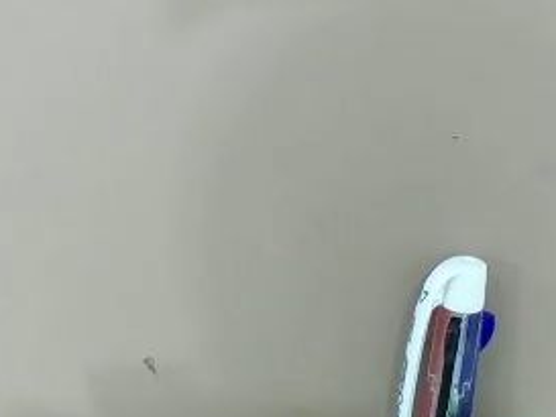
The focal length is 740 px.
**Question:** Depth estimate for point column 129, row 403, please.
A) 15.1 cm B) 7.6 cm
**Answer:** A

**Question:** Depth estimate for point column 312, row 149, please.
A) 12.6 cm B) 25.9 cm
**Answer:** A

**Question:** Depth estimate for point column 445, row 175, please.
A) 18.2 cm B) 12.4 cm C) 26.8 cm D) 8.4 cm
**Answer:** B

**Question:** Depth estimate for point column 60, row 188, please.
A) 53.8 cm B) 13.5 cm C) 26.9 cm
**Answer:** B

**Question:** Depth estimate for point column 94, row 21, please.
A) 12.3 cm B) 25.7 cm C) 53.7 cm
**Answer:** A

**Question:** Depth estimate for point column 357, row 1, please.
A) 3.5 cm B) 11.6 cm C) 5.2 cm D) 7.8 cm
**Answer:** B

